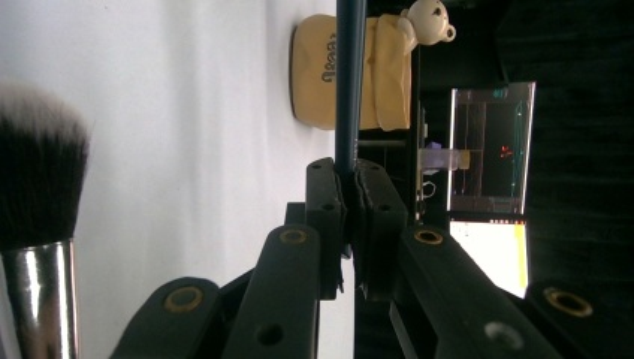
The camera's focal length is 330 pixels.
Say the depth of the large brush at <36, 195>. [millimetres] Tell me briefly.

Roughly 66mm from the viewpoint.

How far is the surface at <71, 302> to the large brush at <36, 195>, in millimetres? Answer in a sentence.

That's roughly 27mm.

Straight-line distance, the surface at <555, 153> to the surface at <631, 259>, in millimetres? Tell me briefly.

Straight line: 796mm.

